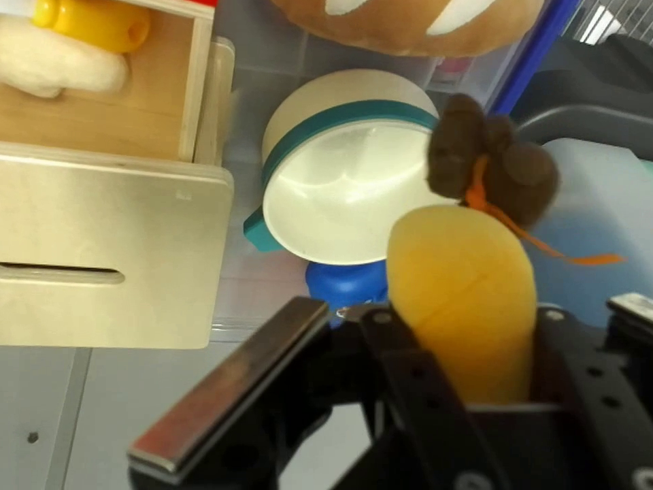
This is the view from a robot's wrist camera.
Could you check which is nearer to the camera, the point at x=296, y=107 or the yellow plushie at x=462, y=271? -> the yellow plushie at x=462, y=271
